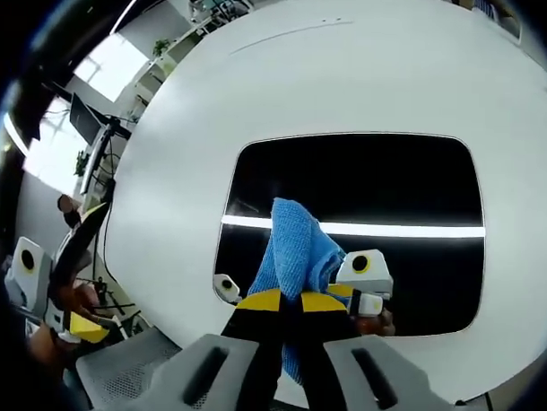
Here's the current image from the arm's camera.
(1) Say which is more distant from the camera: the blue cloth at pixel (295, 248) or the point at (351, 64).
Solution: The point at (351, 64) sits farther back.
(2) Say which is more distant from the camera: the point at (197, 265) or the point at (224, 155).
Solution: The point at (224, 155) sits farther back.
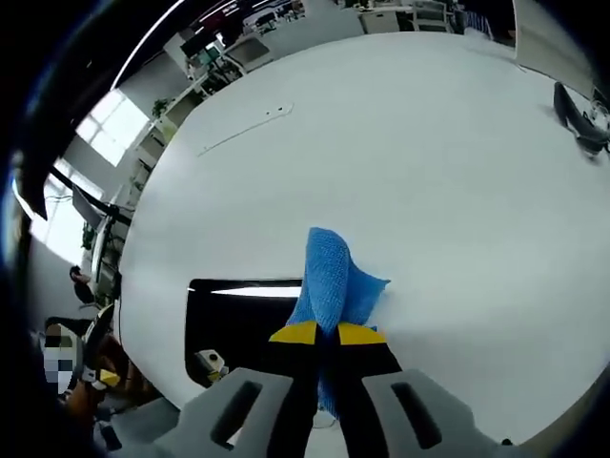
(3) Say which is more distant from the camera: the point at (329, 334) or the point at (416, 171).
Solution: The point at (416, 171) sits farther back.
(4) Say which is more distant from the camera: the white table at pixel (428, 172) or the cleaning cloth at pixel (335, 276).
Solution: The white table sits farther back.
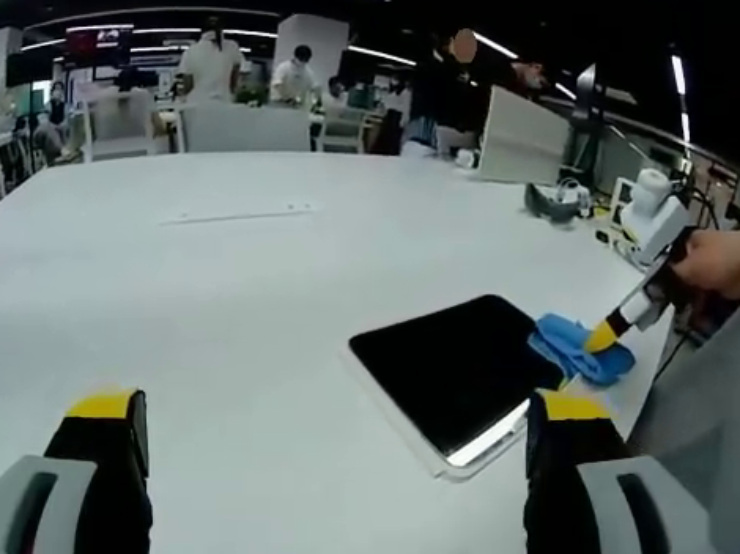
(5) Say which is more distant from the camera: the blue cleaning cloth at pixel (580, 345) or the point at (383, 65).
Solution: The point at (383, 65) sits farther back.
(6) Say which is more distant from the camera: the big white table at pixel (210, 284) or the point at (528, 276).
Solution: The point at (528, 276) sits farther back.
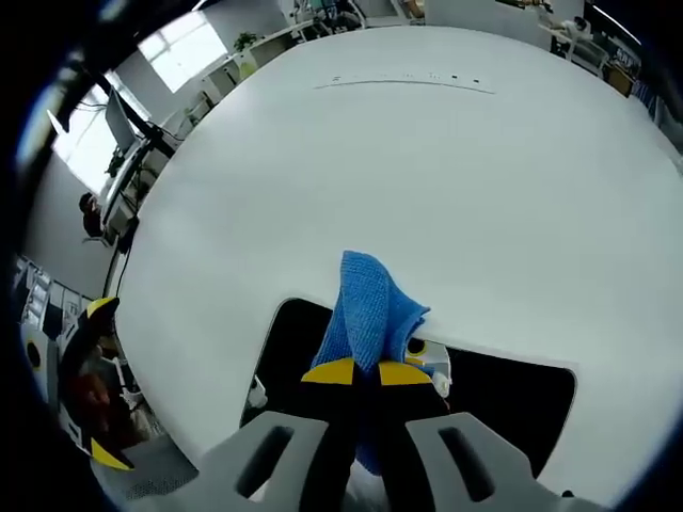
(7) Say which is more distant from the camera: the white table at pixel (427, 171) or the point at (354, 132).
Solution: The point at (354, 132) sits farther back.
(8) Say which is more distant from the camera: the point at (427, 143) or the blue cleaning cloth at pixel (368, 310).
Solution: The point at (427, 143) sits farther back.
